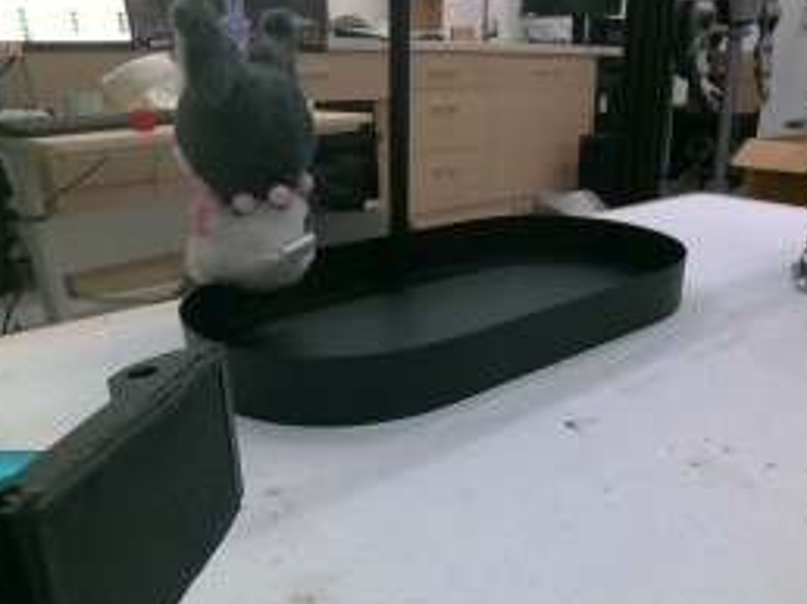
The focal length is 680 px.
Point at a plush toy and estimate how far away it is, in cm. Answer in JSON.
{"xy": [245, 133], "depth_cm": 28.8}
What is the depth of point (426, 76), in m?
2.98
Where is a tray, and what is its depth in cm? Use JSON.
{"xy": [430, 314], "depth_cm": 37.7}
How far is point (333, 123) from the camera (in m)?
1.67
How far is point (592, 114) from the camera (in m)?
3.61
